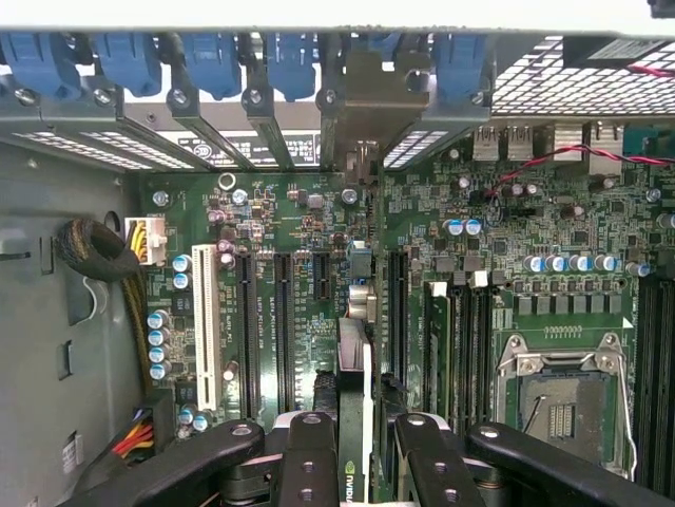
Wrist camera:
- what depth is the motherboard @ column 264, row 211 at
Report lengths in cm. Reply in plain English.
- The motherboard @ column 264, row 211 is at a depth of 22.2cm.
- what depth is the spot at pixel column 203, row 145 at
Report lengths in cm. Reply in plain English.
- The spot at pixel column 203, row 145 is at a depth of 16.0cm.
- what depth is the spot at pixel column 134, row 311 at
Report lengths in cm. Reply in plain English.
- The spot at pixel column 134, row 311 is at a depth of 21.5cm.
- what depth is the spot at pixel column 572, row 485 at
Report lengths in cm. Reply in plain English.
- The spot at pixel column 572, row 485 is at a depth of 7.9cm.
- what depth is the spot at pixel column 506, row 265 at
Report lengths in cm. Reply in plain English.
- The spot at pixel column 506, row 265 is at a depth of 22.9cm.
